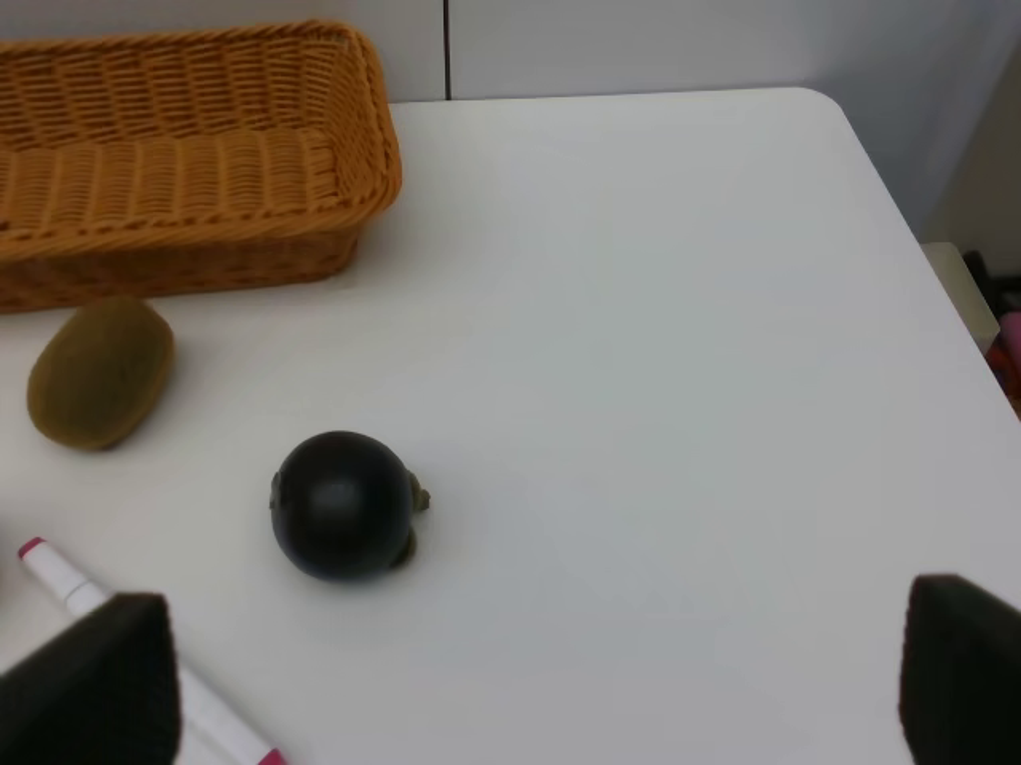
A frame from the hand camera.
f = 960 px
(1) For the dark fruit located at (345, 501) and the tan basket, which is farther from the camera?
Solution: the tan basket
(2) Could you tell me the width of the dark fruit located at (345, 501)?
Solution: 7.0 cm
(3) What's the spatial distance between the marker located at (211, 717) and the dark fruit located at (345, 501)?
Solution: 9.6 cm
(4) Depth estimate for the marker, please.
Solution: 37.4 cm
